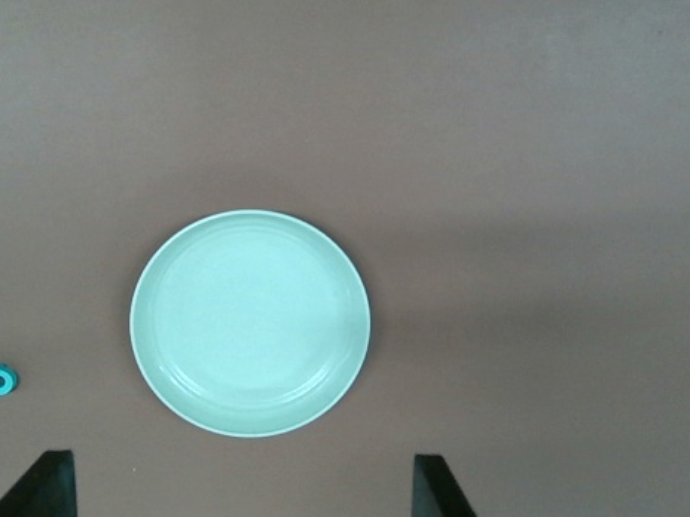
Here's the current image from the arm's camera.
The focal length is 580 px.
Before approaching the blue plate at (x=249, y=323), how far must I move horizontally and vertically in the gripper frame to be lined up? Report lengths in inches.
left by 0.8, down by 1.4
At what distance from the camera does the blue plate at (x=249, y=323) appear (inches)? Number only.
19.8
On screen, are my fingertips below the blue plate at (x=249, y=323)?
yes
